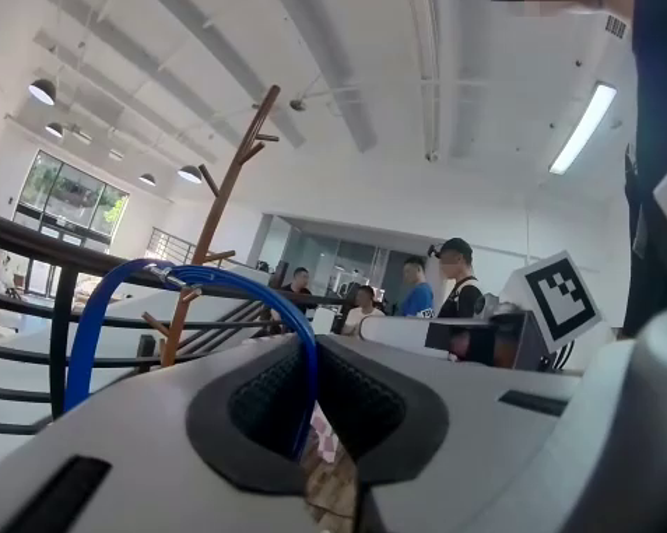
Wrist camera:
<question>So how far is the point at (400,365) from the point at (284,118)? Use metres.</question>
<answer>4.163m</answer>
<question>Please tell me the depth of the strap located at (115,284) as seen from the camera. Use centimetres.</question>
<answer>9.0cm</answer>
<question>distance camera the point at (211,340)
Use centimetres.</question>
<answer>256.8cm</answer>
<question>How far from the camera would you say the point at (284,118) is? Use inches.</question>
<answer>123.3in</answer>
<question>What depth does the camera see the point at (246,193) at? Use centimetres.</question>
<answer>429.6cm</answer>
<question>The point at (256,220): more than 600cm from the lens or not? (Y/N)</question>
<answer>N</answer>
